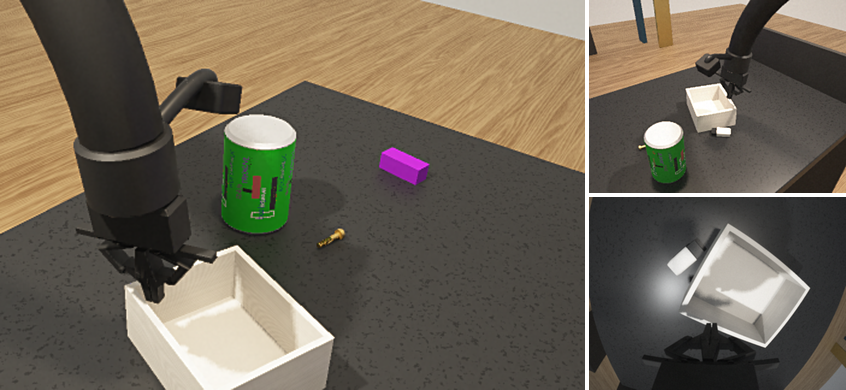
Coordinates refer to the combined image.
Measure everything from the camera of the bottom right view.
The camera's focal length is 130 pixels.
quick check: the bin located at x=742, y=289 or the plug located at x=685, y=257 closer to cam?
the plug

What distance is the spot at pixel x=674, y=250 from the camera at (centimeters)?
approx. 17.2 cm

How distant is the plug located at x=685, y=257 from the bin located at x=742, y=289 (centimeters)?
approx. 9.6 cm

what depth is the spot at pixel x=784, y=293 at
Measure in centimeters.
approx. 19.0 cm

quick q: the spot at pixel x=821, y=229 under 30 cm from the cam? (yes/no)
yes

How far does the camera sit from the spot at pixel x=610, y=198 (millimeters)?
approx. 125 mm

